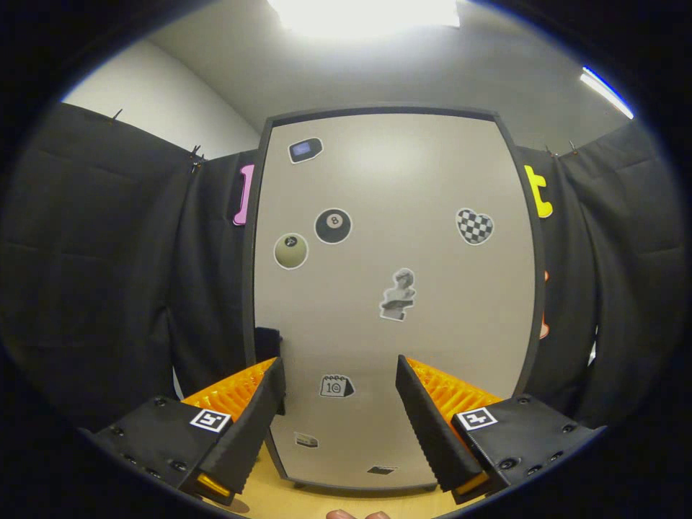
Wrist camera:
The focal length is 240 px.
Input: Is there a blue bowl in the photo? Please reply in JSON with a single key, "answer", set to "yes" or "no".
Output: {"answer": "no"}
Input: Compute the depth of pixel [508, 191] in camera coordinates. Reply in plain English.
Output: Around 0.236 m.
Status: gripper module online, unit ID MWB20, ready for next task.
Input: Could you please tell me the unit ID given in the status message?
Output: The unit ID is MWB20.
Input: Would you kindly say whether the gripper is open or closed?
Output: The gripper is open.
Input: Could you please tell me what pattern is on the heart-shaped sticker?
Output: Black and white checkered
